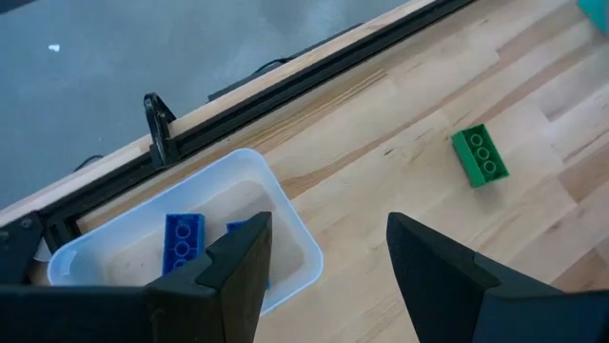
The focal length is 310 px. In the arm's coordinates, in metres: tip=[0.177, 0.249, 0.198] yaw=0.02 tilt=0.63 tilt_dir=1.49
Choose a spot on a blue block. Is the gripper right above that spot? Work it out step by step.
Blue block: pixel (185, 234)
Going straight down, the gripper lands at: (303, 250)
Offset right in the image ≈ -0.114 m
Offset up in the image ≈ 0.014 m
Image right, in the arm's axes = (cos(yaw), sin(yaw)) = (cos(0.02), sin(0.02)) = (1.000, 0.020)
Image up, in the arm's axes = (-sin(yaw), cos(yaw)) = (-0.020, 1.000)
Move = offset right × image right + offset up × image up = -0.114 × (1.000, 0.020) + 0.014 × (-0.020, 1.000) = (-0.114, 0.012) m
Goal = tip + move = (0.177, 0.249) + (-0.114, 0.012) = (0.063, 0.261) m
Distance to move = √((-0.114)² + 0.012²) = 0.115 m
Lined up (within 0.02 m)? 0.115 ≥ 0.02, so no
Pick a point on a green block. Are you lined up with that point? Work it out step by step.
Green block: pixel (472, 142)
Going straight down, the gripper lands at: (303, 250)
Offset right in the image ≈ 0.184 m
Offset up in the image ≈ 0.113 m
Image right, in the arm's axes = (cos(yaw), sin(yaw)) = (cos(0.02), sin(0.02)) = (1.000, 0.020)
Image up, in the arm's axes = (-sin(yaw), cos(yaw)) = (-0.020, 1.000)
Move = offset right × image right + offset up × image up = 0.184 × (1.000, 0.020) + 0.113 × (-0.020, 1.000) = (0.182, 0.117) m
Goal = tip + move = (0.177, 0.249) + (0.182, 0.117) = (0.359, 0.366) m
Distance to move = √(0.182² + 0.117²) = 0.216 m
Lined up (within 0.02 m)? 0.216 ≥ 0.02, so no
